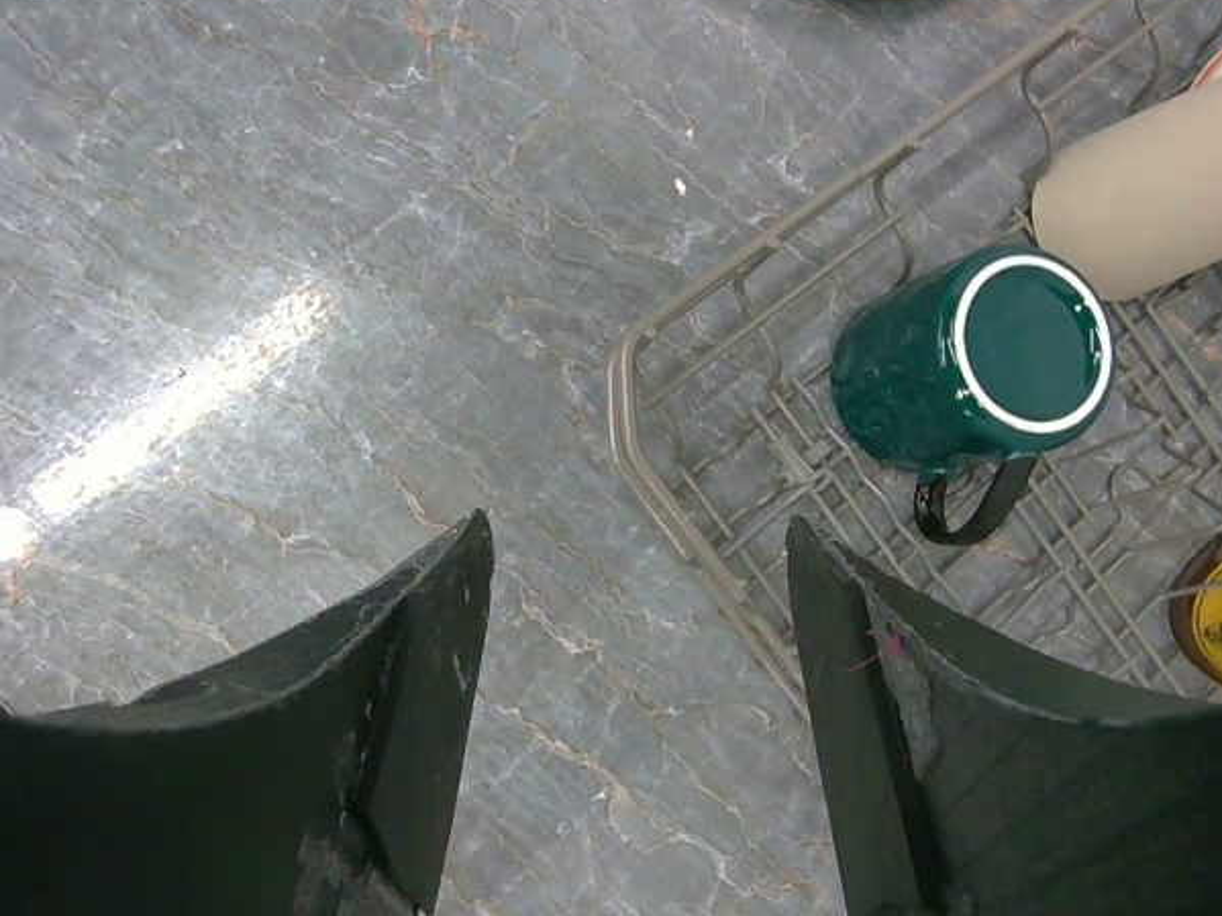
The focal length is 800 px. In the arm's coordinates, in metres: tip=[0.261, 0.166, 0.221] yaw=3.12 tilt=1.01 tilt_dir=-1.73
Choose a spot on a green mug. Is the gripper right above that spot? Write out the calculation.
Green mug: at (974, 360)
Where the gripper would land: (543, 534)
Error right in the picture ≈ 0.151 m
Error up in the picture ≈ 0.063 m
Picture right, in the arm's axes = (cos(yaw), sin(yaw)) = (cos(3.12), sin(3.12)) = (-1.000, 0.022)
Picture up, in the arm's axes = (-sin(yaw), cos(yaw)) = (-0.022, -1.000)
Move = error right × picture right + error up × picture up = 0.151 × (-1.000, 0.022) + 0.063 × (-0.022, -1.000) = (-0.152, -0.060) m
Goal = tip + move = (0.261, 0.166) + (-0.152, -0.060) = (0.109, 0.106) m
Length of the move = √((-0.152)² + (-0.060)²) = 0.163 m
Lined up (within 0.02 m)? 0.163 ≥ 0.02, so no
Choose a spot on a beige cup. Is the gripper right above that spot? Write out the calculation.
Beige cup: at (1176, 170)
Where the gripper would land: (543, 534)
Error right in the picture ≈ 0.246 m
Error up in the picture ≈ 0.144 m
Picture right, in the arm's axes = (cos(yaw), sin(yaw)) = (cos(3.12), sin(3.12)) = (-1.000, 0.022)
Picture up, in the arm's axes = (-sin(yaw), cos(yaw)) = (-0.022, -1.000)
Move = error right × picture right + error up × picture up = 0.246 × (-1.000, 0.022) + 0.144 × (-0.022, -1.000) = (-0.249, -0.139) m
Goal = tip + move = (0.261, 0.166) + (-0.249, -0.139) = (0.012, 0.027) m
Length of the move = √((-0.249)² + (-0.139)²) = 0.285 m
Lined up (within 0.02 m)? 0.285 ≥ 0.02, so no
